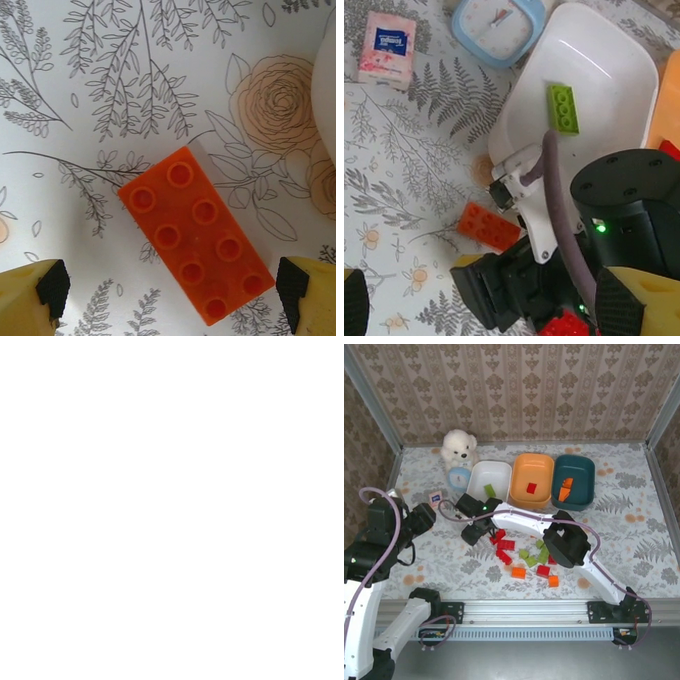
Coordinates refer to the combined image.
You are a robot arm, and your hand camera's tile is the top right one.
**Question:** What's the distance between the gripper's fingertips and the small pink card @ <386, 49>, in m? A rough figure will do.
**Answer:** 0.35 m.

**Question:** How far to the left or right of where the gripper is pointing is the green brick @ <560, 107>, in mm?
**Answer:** 101 mm right.

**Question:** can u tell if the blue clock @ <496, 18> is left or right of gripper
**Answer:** Right.

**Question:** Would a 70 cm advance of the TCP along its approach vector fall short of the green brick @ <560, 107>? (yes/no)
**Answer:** No.

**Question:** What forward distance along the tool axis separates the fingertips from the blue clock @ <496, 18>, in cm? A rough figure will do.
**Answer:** 38 cm.

